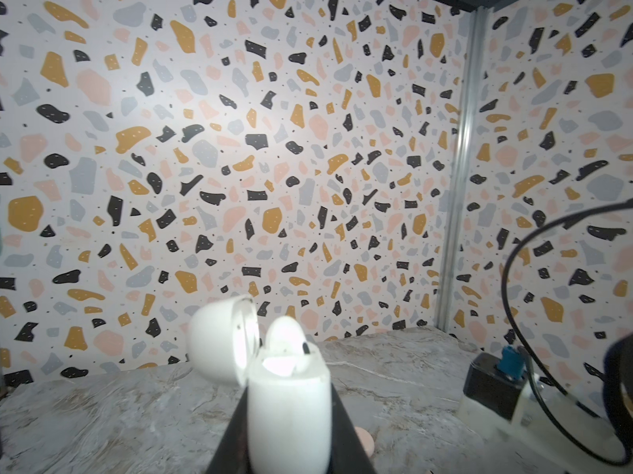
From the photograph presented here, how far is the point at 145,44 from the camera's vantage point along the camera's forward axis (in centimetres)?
52.3

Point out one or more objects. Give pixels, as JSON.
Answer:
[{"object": "white charging case", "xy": [289, 385]}]

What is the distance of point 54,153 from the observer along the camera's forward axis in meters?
0.471

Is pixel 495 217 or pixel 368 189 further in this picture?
pixel 495 217

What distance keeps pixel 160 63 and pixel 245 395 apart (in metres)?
0.673

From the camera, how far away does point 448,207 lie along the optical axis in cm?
95.7

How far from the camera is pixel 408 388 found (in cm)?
59.7

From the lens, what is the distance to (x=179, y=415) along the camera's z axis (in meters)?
0.446

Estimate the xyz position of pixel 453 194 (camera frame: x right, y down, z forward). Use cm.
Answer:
(44.7, -12.6, 94.8)

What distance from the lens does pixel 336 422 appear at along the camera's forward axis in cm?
7.4

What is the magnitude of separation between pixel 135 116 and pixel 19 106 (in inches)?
7.37

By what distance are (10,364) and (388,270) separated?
96.1 centimetres

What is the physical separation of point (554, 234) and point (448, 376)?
1.424ft

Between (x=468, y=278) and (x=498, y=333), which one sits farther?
(x=468, y=278)

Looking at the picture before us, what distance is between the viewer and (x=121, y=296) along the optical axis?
54.9cm

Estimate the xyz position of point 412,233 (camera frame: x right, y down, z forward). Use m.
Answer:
(0.303, -0.007, 0.907)

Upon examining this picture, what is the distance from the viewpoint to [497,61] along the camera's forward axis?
86.6 cm

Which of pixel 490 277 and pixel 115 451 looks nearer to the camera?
pixel 115 451
